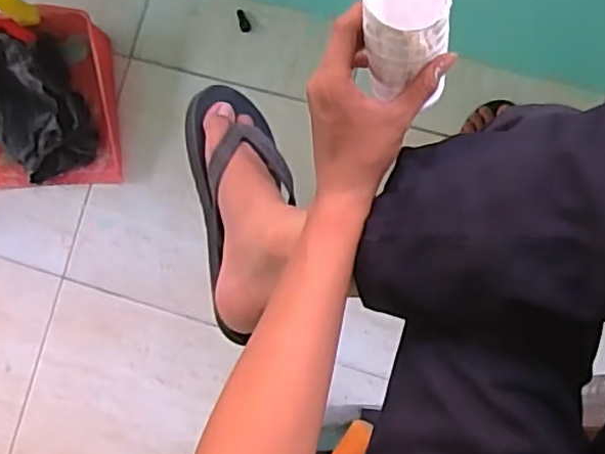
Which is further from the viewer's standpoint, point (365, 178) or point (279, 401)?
point (365, 178)

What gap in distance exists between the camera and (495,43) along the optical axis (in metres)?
1.04

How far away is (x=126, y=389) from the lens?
3.591 ft

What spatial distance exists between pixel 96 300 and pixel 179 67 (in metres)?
0.43

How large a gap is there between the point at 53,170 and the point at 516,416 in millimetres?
941

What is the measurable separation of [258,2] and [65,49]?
0.34 meters

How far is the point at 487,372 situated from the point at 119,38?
3.224 ft

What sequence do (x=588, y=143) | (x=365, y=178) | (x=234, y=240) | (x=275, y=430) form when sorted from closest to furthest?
(x=588, y=143) < (x=275, y=430) < (x=365, y=178) < (x=234, y=240)

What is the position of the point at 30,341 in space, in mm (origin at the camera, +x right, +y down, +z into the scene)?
(-458, 193, 1135)

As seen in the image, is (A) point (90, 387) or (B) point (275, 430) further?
(A) point (90, 387)

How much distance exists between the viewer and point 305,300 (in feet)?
1.44

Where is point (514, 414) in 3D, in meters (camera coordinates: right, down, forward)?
(0.146, 0.129, 0.428)

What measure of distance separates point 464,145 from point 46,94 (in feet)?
2.61

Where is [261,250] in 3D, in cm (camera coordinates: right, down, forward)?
(-3.3, 1.9, 55.0)

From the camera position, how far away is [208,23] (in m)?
1.12

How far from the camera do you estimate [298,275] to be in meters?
0.46

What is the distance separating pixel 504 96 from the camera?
0.99 metres

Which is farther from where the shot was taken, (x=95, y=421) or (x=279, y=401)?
(x=95, y=421)

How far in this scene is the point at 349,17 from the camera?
1.478 feet

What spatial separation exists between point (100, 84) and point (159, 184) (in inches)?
7.49

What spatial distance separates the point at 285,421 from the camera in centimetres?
40.6

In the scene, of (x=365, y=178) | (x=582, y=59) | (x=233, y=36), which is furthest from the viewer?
(x=233, y=36)

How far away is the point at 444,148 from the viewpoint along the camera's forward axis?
463 mm
